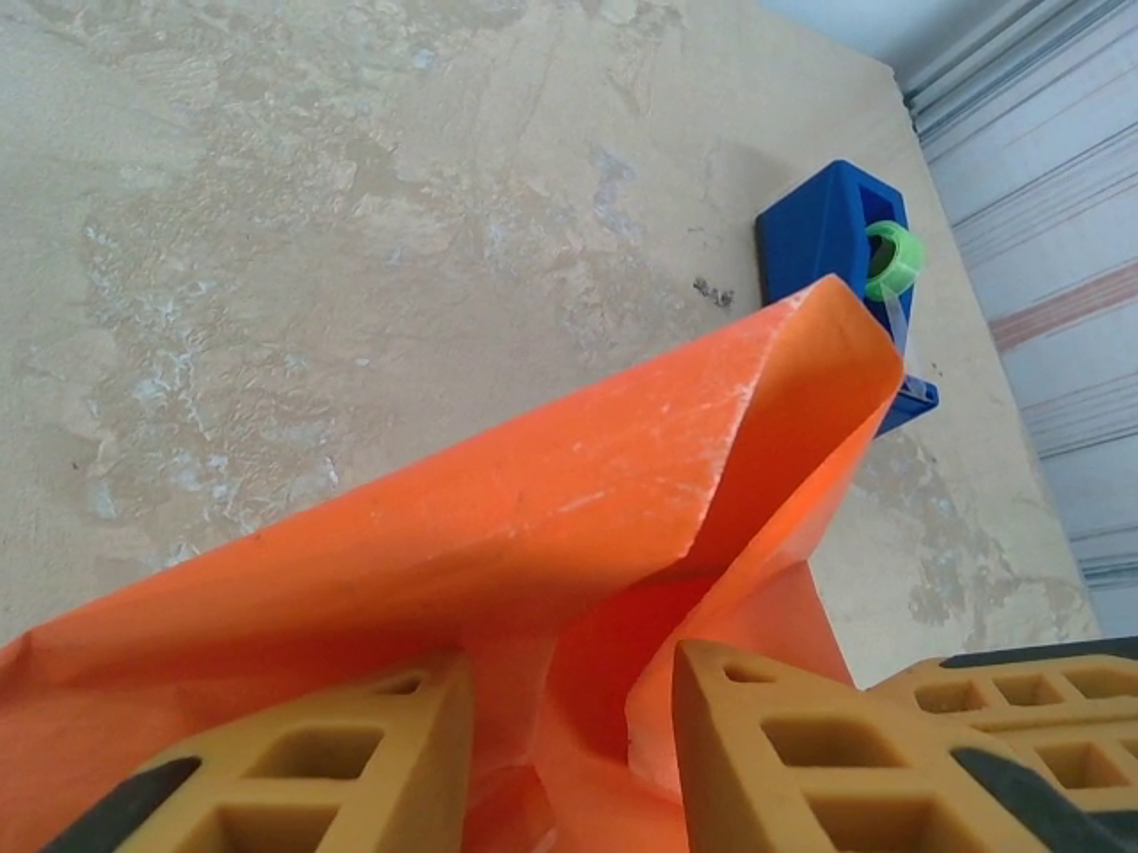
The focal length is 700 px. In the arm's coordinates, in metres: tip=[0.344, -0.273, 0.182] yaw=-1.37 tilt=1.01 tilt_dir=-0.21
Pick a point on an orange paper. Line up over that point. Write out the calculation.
Orange paper: at (646, 514)
Going straight down, the gripper lands at: (289, 707)
Offset right in the image ≈ -0.014 m (as if seen from straight overhead; perspective puts the point's pixel right of the landing spot)
Offset up in the image ≈ 0.011 m
Image right, in the arm's axes = (cos(yaw), sin(yaw)) = (cos(-1.37), sin(-1.37)) = (0.199, -0.980)
Image up, in the arm's axes = (-sin(yaw), cos(yaw)) = (0.980, 0.199)
Move = offset right × image right + offset up × image up = -0.014 × (0.199, -0.980) + 0.011 × (0.980, 0.199) = (0.008, 0.016) m
Target = tip + move = (0.344, -0.273) + (0.008, 0.016) = (0.352, -0.257) m
Length of the move = √(0.008² + 0.016²) = 0.018 m
Lined up already (within 0.02 m)? 0.018 < 0.02, so yes
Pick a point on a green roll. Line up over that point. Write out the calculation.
Green roll: at (898, 253)
Going straight down, the gripper lands at: (289, 707)
Offset right in the image ≈ 0.259 m
Offset up in the image ≈ 0.232 m
Image right, in the arm's axes = (cos(yaw), sin(yaw)) = (cos(-1.37), sin(-1.37)) = (0.199, -0.980)
Image up, in the arm's axes = (-sin(yaw), cos(yaw)) = (0.980, 0.199)
Move = offset right × image right + offset up × image up = 0.259 × (0.199, -0.980) + 0.232 × (0.980, 0.199) = (0.279, -0.208) m
Target = tip + move = (0.344, -0.273) + (0.279, -0.208) = (0.623, -0.481) m
Length of the move = √(0.279² + (-0.208)²) = 0.348 m
Lined up already (within 0.02 m)? 0.348 ≥ 0.02, so no
